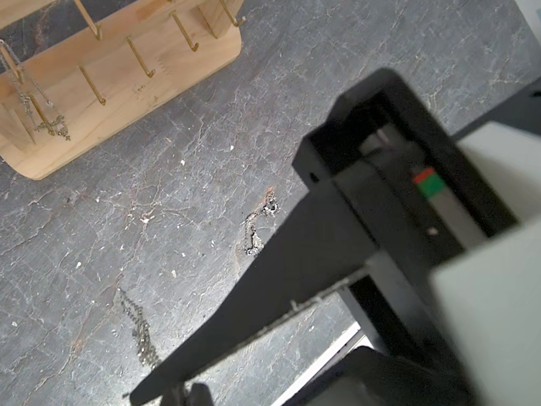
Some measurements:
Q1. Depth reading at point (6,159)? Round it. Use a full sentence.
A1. The z-distance from the camera to point (6,159) is 0.26 m.

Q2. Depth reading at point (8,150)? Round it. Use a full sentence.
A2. The range from the camera to point (8,150) is 0.26 m.

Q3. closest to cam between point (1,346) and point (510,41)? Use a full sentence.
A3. The nearer to the camera, of point (1,346) and point (510,41), is point (1,346).

